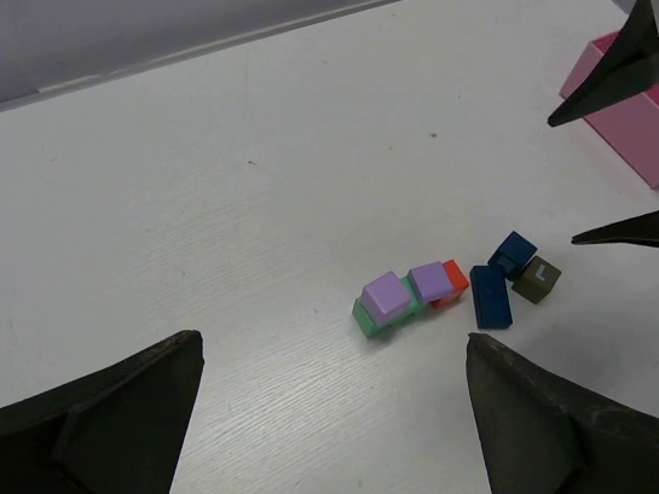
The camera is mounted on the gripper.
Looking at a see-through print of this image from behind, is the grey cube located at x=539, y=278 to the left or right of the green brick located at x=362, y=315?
left
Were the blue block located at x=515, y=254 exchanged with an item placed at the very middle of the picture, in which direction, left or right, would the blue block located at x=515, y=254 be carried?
left
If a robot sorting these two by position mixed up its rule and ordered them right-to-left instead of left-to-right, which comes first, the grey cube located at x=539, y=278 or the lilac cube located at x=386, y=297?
the grey cube
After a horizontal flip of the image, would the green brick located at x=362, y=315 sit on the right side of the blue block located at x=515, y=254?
yes
